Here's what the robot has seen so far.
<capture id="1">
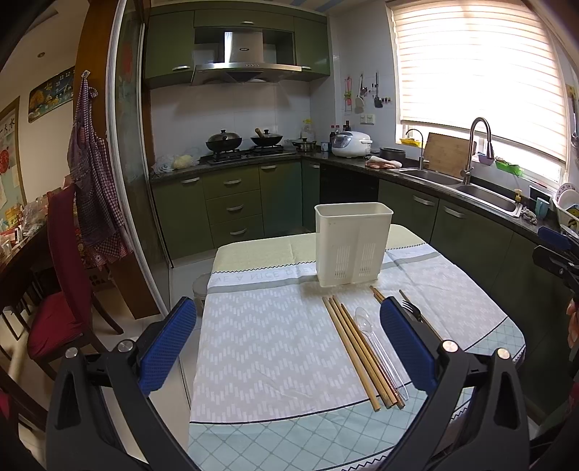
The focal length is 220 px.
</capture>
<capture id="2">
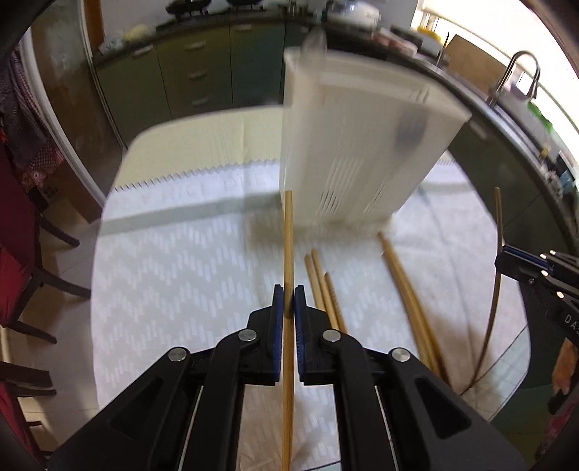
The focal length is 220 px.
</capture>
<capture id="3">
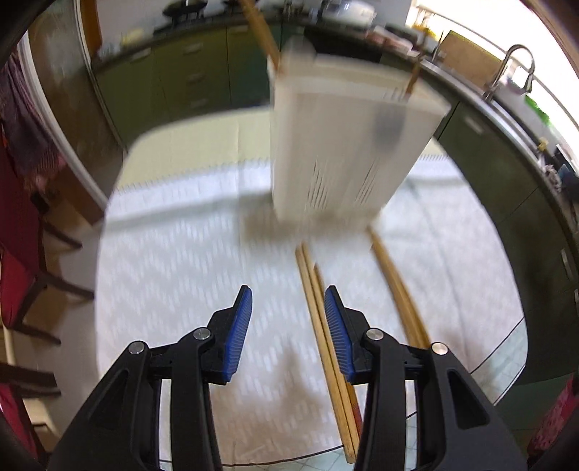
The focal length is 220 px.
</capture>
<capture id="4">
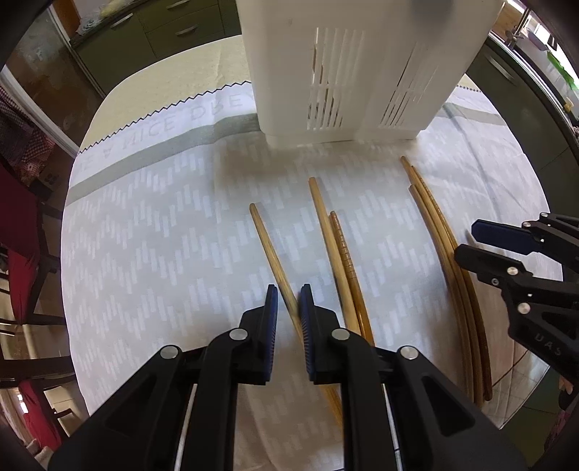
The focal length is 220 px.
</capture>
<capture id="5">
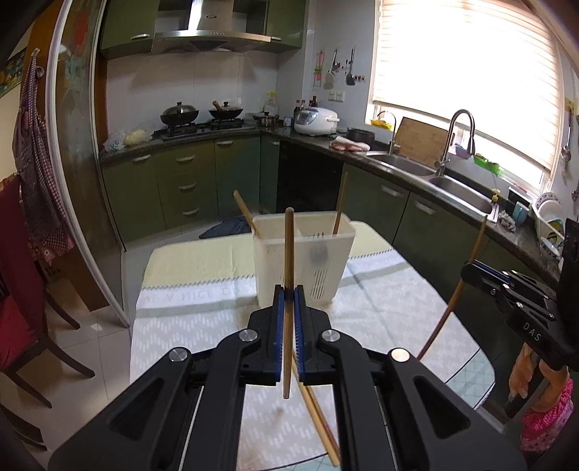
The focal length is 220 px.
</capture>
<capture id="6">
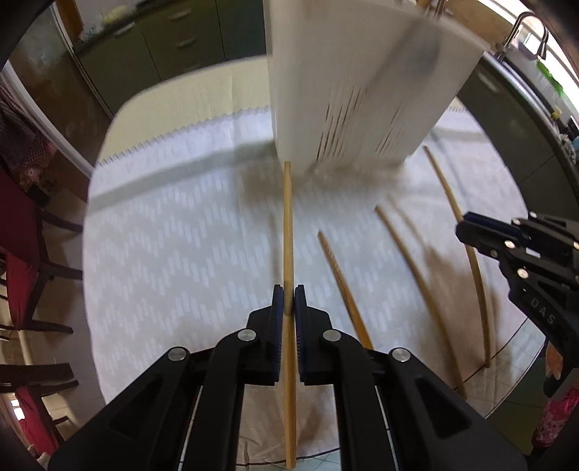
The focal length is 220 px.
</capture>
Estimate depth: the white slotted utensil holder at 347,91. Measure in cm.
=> 10.8 cm
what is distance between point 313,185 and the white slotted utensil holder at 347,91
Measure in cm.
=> 9.5 cm
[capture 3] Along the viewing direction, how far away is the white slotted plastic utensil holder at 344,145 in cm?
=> 15.5 cm
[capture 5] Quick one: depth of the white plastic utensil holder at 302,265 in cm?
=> 30.9 cm
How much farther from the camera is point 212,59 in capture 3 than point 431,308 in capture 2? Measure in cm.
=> 85.4 cm
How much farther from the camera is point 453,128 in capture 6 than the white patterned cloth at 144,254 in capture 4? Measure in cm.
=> 9.7 cm
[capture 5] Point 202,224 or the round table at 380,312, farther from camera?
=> point 202,224
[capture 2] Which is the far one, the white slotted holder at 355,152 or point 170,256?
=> point 170,256
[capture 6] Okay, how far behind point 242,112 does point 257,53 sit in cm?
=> 102.2 cm
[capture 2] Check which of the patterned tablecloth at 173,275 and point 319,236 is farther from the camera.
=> point 319,236
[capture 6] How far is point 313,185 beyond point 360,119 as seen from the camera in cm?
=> 5.9 cm
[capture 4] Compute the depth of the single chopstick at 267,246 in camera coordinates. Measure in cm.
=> 13.7 cm
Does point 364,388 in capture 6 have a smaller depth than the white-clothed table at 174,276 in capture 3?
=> yes
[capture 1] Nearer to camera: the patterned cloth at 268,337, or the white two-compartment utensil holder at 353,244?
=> the patterned cloth
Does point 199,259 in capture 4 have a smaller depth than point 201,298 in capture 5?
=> yes
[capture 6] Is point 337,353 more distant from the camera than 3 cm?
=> yes
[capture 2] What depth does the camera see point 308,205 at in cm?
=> 20.4 cm
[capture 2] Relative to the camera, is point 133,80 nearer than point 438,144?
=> no
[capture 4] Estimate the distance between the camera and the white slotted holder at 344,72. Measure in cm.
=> 9.1 cm
